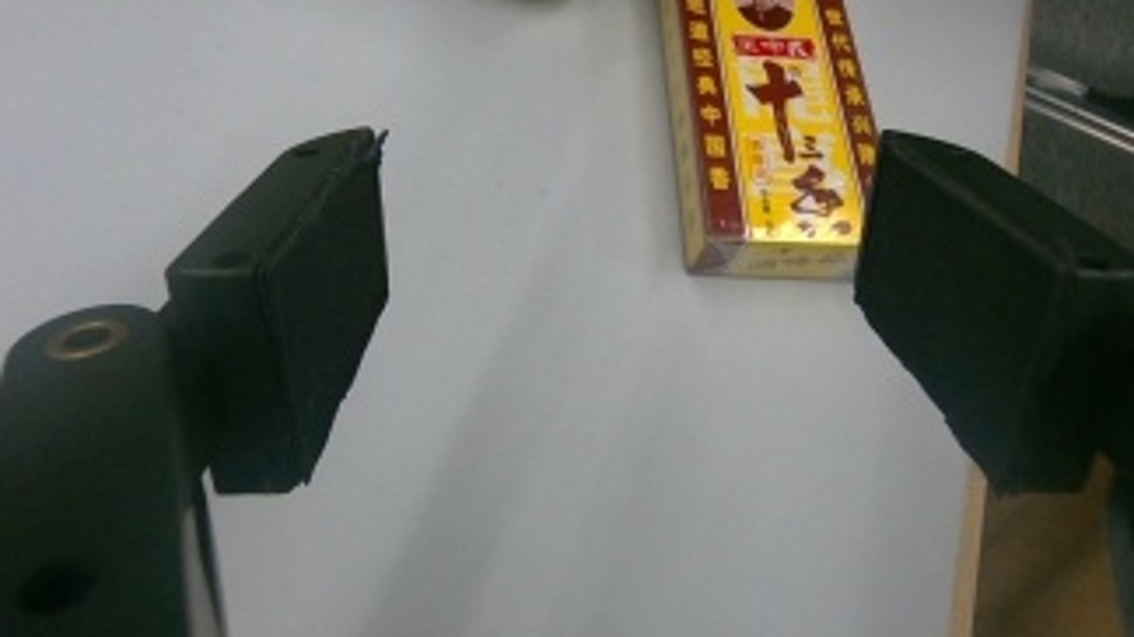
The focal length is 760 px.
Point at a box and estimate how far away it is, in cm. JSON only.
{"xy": [771, 103], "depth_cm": 23.2}
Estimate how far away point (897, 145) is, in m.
0.100
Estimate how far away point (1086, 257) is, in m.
0.074
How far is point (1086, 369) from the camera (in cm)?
7.6
